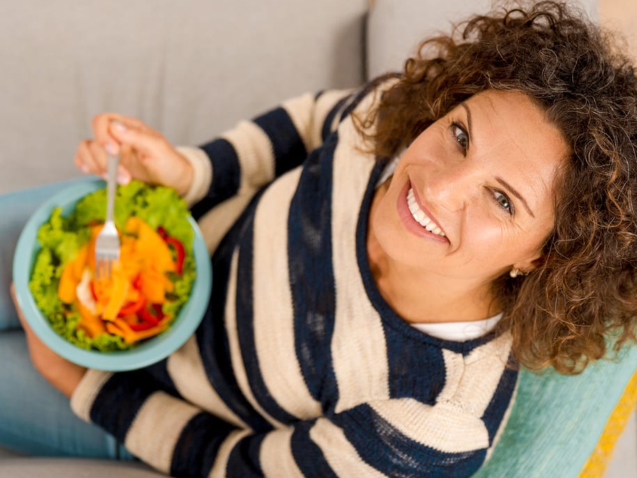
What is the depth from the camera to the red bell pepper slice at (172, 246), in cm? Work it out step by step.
Edge pixels: (160, 226), (182, 273)
Real size across the line of sight ≈ 7.6 cm
Size in pixels = √((182 − 160)² + (273 − 226)²) = 52 px
Focal length ≈ 780 px
Distance = focal length × real size / size in pixels = 780 × 7.6 / 52 = 114.0 cm
